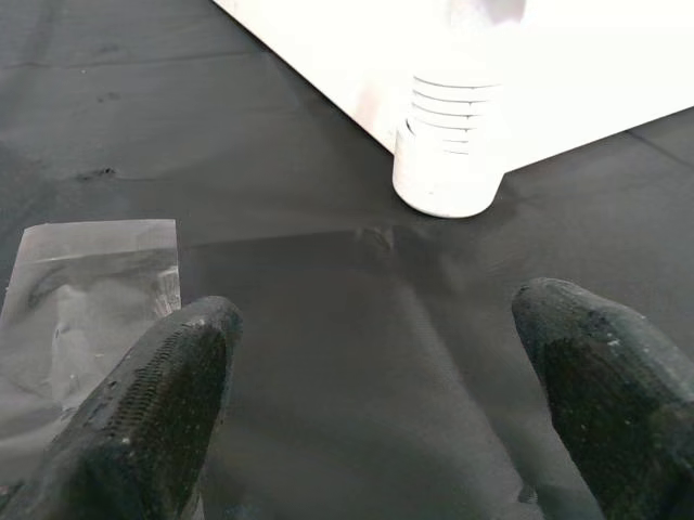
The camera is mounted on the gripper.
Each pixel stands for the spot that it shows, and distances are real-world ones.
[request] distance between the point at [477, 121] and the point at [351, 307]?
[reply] around 89 millimeters
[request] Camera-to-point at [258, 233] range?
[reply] around 198 millimeters
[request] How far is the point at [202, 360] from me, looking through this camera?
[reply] around 77 millimeters
